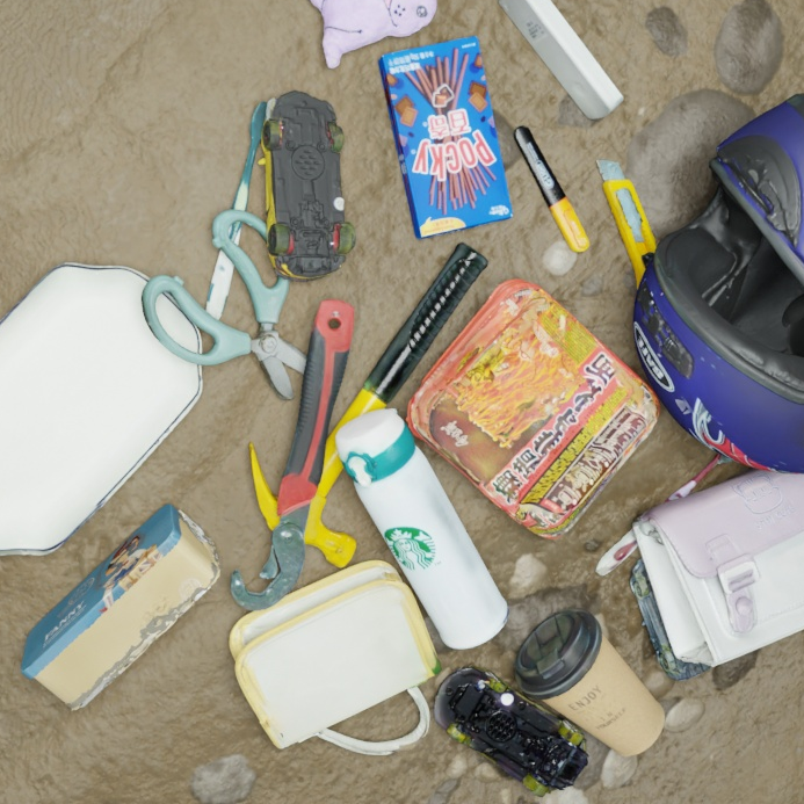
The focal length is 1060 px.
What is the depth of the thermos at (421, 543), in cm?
90.3
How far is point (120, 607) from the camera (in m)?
0.850
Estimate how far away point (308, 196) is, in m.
0.866
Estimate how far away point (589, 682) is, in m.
0.917
